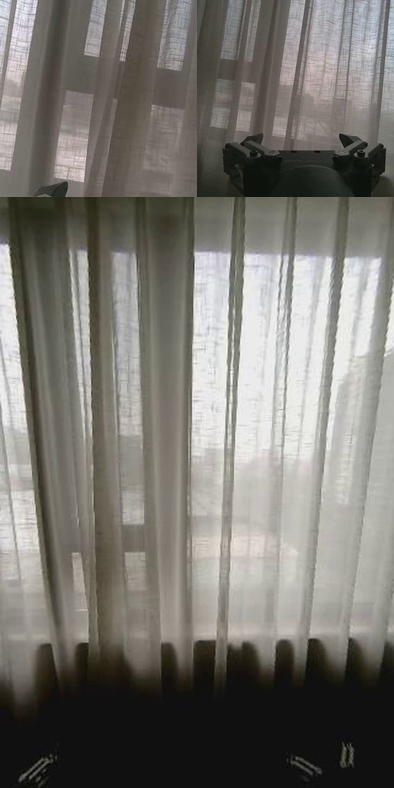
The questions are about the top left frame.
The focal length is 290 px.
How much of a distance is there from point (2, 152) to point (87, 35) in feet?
1.39

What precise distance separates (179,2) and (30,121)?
1.817ft

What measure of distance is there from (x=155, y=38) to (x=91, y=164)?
402 mm

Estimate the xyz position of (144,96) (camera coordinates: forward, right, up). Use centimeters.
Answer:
(81.5, 13.2, 0.6)

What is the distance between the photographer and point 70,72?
2.833ft

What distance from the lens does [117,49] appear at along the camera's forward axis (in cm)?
81.8

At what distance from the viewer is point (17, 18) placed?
2.939 ft

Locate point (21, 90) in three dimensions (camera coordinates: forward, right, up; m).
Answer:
(0.892, -0.229, 0.023)

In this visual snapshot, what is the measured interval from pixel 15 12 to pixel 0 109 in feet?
0.96

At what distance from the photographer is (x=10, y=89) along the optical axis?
0.87 meters

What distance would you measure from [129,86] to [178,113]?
15.8cm

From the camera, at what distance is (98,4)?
0.88 meters

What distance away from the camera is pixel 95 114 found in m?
0.84

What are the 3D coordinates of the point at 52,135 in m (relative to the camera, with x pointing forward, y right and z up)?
(0.825, -0.130, -0.106)

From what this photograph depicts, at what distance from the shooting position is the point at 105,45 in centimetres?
85.4

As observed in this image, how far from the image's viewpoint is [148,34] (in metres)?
0.82

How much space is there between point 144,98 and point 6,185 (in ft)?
1.58

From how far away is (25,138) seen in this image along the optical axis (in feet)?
2.85
